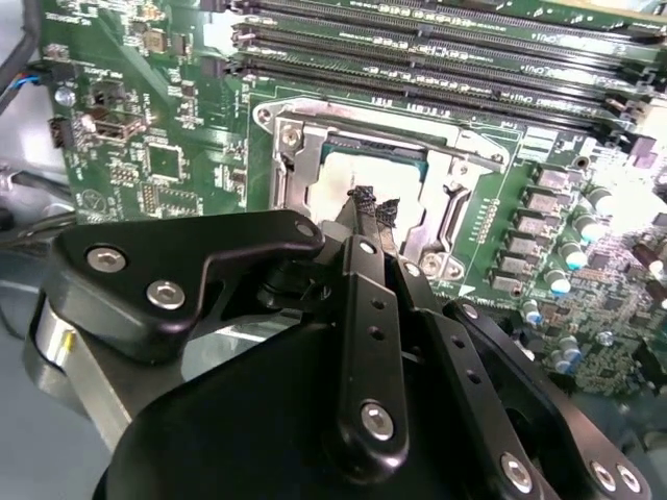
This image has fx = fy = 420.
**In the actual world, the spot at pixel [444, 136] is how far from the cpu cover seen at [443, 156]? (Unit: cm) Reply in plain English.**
Straight-line distance, the spot at pixel [444, 136] to the cpu cover seen at [443, 156]: 0.8 centimetres.

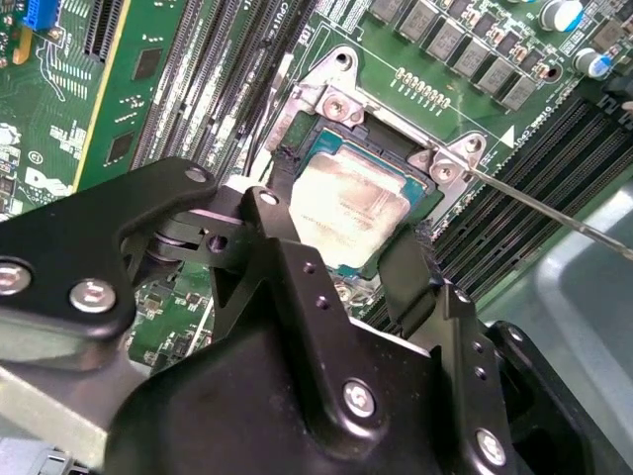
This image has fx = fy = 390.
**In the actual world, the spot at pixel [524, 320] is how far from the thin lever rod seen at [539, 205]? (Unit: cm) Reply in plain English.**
Straight-line distance, the spot at pixel [524, 320] to the thin lever rod seen at [539, 205]: 7.7 centimetres.

